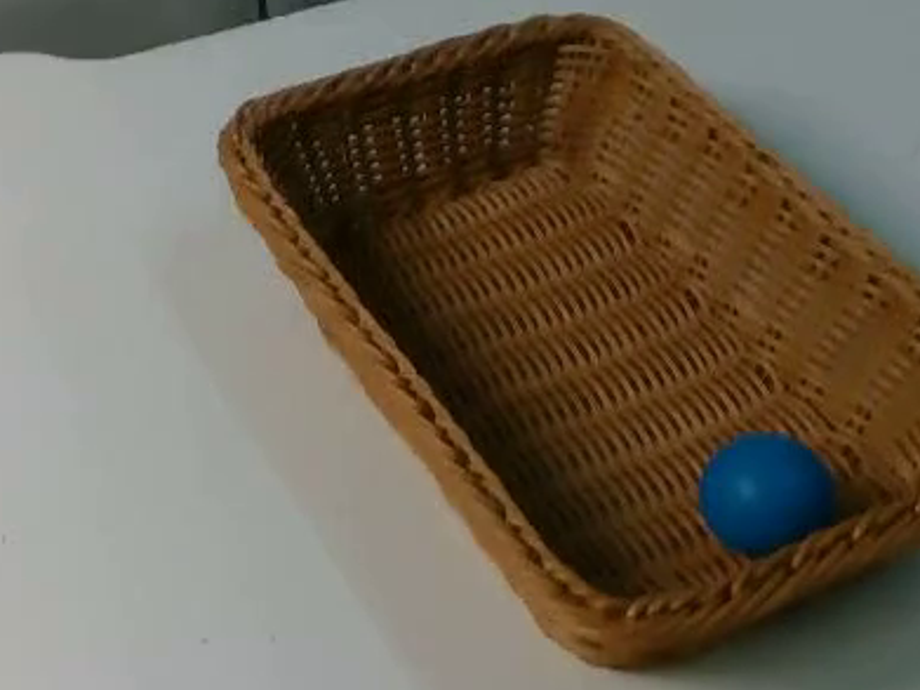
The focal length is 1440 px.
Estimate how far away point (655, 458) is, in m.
0.529
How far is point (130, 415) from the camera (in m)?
0.561
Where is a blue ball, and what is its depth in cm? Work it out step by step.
Position in the image: (763, 488)
Opposite edges: (706, 522), (822, 460)
Size in pixels = √((822 - 706)² + (522 - 460)²) = 132 px
Actual size ≈ 4.2 cm
Depth = focal length · actual size / size in pixels = 1440 · 4.2 / 132 = 45.8 cm
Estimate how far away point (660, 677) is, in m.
0.479
